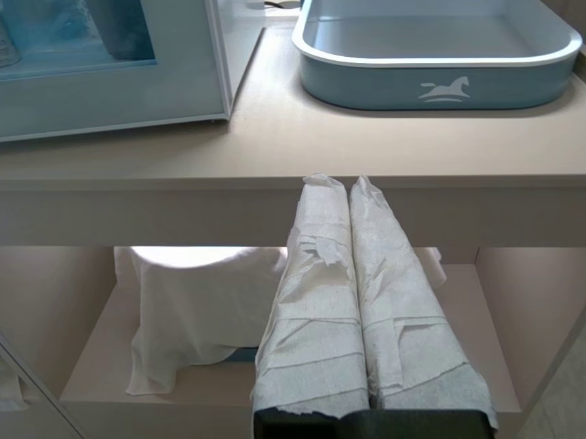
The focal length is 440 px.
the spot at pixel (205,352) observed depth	79 centimetres.
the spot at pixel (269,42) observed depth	70 centimetres.
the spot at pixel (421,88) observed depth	49 centimetres.
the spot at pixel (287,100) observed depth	55 centimetres.
